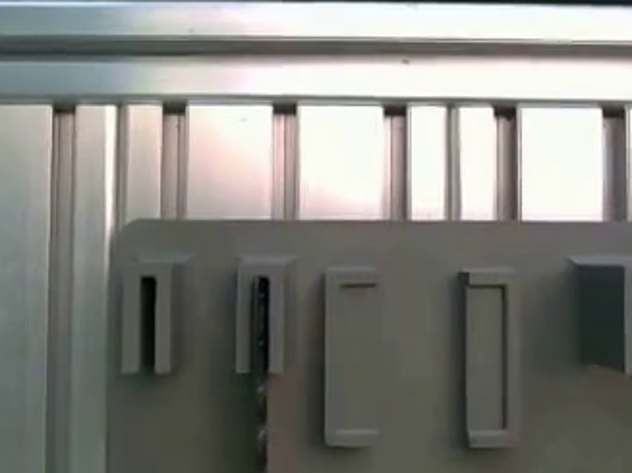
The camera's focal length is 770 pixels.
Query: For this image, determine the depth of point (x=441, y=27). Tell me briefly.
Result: The z-distance from the camera to point (x=441, y=27) is 27.5 centimetres.
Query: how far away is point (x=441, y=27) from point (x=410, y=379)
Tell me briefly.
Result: Point (x=410, y=379) and point (x=441, y=27) are 12.6 centimetres apart.
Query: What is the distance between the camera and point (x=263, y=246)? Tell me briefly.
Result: The depth of point (x=263, y=246) is 26.6 centimetres.
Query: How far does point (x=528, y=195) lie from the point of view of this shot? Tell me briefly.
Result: Point (x=528, y=195) lies at roughly 27.5 centimetres from the camera.
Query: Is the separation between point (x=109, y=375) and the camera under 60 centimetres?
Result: yes
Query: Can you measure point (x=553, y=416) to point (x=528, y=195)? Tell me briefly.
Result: distance from point (x=553, y=416) to point (x=528, y=195) is roughly 7.8 centimetres
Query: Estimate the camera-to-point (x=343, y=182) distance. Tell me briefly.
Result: The camera is separated from point (x=343, y=182) by 27.4 centimetres.
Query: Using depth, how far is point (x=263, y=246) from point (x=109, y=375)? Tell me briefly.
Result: Point (x=263, y=246) and point (x=109, y=375) sit about 7.1 centimetres from each other.
